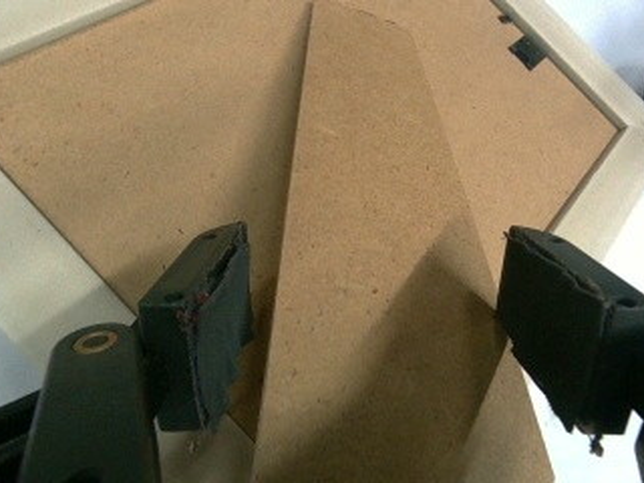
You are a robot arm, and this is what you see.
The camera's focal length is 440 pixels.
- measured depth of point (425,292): 4 inches
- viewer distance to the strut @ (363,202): 4 inches
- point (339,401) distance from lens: 3 inches
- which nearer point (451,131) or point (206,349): point (206,349)
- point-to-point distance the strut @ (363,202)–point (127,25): 4 inches
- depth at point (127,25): 6 inches
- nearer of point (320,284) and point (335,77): point (320,284)
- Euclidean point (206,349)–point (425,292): 2 inches
